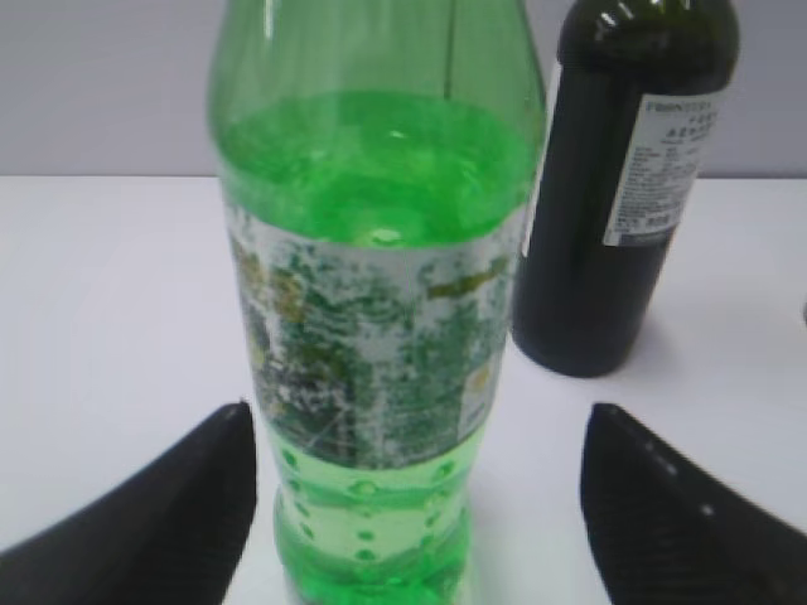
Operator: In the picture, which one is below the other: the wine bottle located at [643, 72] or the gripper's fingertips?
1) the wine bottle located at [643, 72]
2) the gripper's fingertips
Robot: 2
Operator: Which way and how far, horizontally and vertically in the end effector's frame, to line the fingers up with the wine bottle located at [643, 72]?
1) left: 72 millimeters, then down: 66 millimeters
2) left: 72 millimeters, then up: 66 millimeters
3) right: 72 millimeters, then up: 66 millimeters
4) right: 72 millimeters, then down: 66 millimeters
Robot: 3
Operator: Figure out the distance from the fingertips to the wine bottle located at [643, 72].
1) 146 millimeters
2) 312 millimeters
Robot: 1
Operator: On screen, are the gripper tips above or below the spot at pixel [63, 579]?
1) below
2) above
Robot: 2
